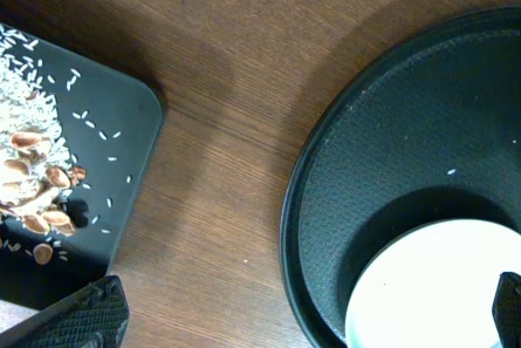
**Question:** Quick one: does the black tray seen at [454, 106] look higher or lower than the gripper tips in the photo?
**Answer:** In the photo, the black tray seen at [454, 106] appears higher than the gripper tips.

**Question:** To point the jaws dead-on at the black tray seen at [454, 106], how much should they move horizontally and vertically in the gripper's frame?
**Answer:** Move 11.3 cm to the right and 2.2 cm down.

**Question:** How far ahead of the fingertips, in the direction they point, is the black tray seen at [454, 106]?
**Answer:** Approx. 22.4 cm.

